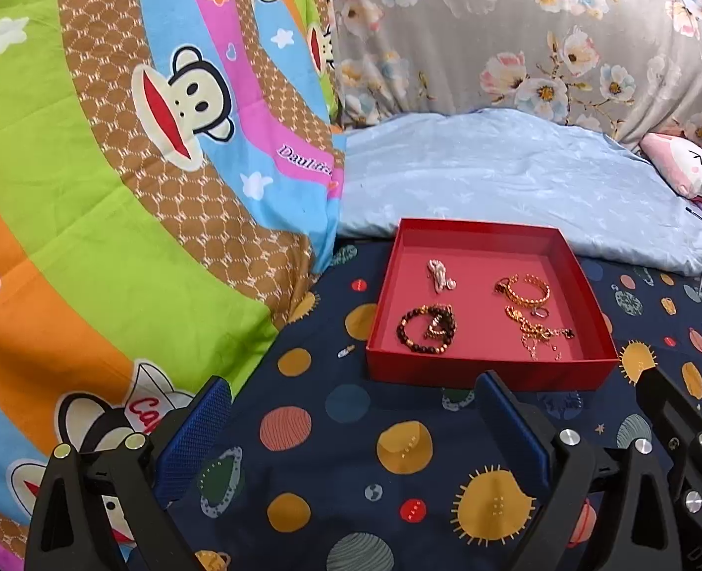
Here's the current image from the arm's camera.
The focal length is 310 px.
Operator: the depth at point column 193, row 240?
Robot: 31.1 centimetres.
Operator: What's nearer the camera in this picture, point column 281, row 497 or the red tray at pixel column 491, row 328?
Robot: Point column 281, row 497.
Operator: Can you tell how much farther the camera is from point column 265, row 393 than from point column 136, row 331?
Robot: 7.5 centimetres.
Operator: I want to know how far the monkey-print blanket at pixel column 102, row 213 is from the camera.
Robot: 22.4 centimetres.
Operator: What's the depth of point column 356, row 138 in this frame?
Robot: 83.4 centimetres.
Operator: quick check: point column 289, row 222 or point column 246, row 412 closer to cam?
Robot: Point column 246, row 412.
